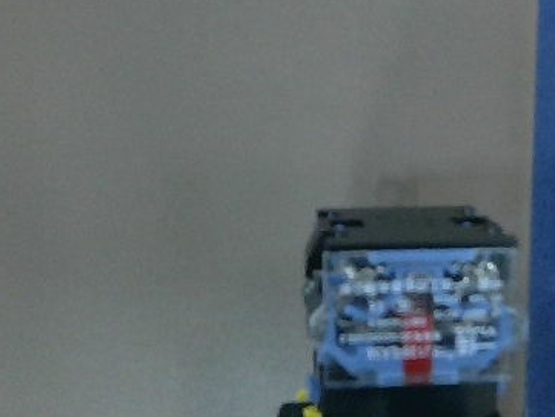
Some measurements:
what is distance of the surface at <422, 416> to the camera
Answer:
12.5cm
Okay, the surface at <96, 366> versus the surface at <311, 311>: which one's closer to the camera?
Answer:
the surface at <311, 311>
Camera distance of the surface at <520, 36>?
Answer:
14.7cm
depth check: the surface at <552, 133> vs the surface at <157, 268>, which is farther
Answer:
the surface at <157, 268>
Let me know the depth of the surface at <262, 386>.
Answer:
17.8cm
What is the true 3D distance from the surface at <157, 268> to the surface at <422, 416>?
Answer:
8.3cm
